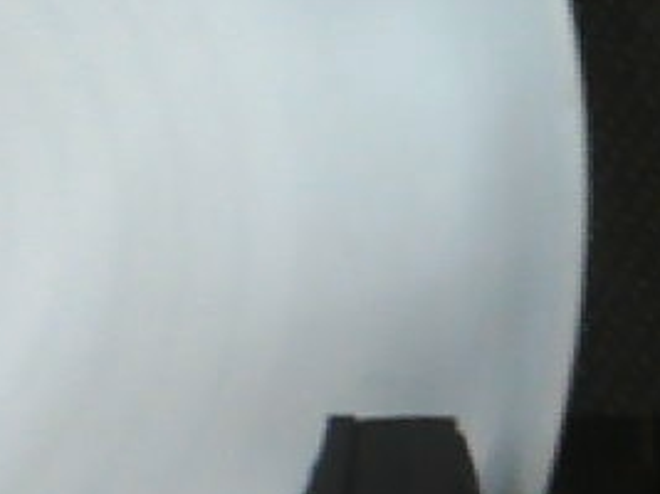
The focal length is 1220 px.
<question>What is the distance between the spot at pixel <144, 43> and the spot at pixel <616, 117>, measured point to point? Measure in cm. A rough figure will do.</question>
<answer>5</answer>
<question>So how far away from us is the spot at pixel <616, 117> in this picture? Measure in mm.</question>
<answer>128</answer>
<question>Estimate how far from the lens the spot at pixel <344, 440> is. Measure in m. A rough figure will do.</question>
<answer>0.11</answer>
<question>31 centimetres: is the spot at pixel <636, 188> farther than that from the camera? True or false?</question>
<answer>false</answer>
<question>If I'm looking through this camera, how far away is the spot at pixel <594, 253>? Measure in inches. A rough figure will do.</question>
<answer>5</answer>
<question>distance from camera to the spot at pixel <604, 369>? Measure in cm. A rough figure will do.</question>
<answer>13</answer>
